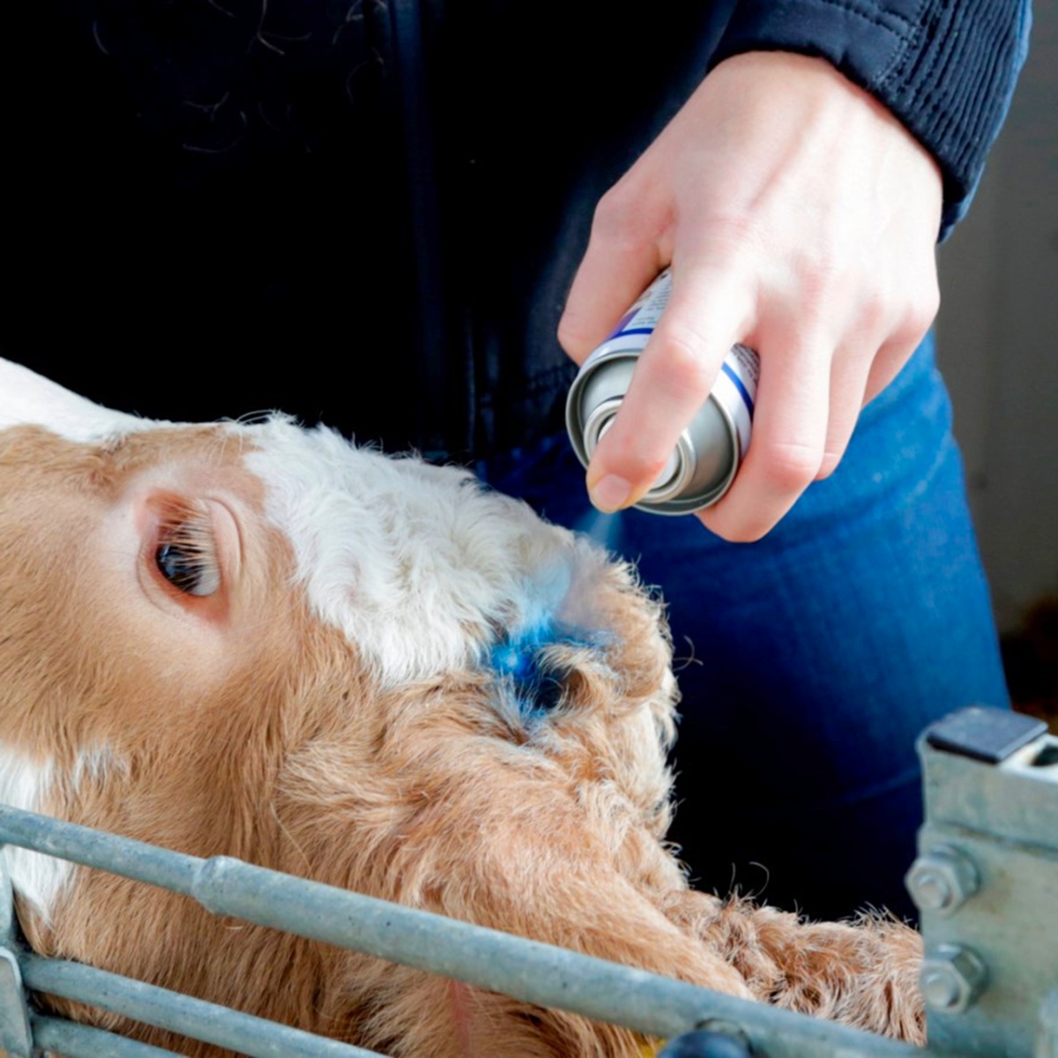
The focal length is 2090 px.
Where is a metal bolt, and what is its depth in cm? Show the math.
Location: (942, 879)
Opposite edges: (909, 892), (975, 867)
Apparent size = √((975 - 909)² + (892 - 867)²) = 71 px
Real size ≈ 1.8 cm
Distance = focal length × real size / apparent size = 2090 × 1.8 / 71 = 53.0 cm
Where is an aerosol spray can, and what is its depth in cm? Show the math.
Location: (697, 440)
Opposite edges: (607, 339), (729, 485)
Apparent size = √((729 - 607)² + (485 - 339)²) = 190 px
Real size ≈ 6.7 cm
Distance = focal length × real size / apparent size = 2090 × 6.7 / 190 = 73.7 cm
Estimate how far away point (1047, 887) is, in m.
0.510
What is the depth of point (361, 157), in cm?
102.2
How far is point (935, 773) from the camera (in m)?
0.516
